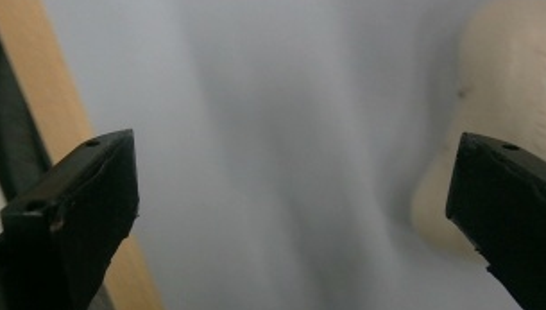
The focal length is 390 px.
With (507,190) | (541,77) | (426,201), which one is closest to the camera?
(507,190)

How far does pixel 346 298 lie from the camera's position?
6.88 inches

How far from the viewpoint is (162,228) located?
16.8 centimetres

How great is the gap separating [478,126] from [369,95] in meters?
0.041

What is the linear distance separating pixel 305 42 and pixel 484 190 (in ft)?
0.297

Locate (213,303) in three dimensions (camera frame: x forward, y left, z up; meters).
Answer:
(0.175, 0.027, -0.066)

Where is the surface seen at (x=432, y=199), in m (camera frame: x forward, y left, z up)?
(0.148, -0.059, -0.016)

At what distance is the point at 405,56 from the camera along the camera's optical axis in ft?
0.502

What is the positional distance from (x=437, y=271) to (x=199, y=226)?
0.103m

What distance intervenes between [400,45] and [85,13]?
12.6cm

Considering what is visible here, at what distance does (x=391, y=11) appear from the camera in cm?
14.9

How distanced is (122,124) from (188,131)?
0.028 meters

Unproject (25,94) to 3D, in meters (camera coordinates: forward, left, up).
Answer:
(0.157, 0.104, 0.026)

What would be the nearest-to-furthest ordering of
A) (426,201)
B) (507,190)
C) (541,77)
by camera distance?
(507,190) → (541,77) → (426,201)

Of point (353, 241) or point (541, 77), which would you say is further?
point (353, 241)

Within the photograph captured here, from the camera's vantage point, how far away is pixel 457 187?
9.4 centimetres

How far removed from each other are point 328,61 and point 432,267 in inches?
3.86

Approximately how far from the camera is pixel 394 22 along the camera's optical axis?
0.493 feet

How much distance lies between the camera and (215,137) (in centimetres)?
16.0

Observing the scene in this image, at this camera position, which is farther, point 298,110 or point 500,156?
point 298,110

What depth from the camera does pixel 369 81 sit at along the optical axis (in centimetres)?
15.5

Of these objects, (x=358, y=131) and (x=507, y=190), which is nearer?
(x=507, y=190)

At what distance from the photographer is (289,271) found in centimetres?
17.2
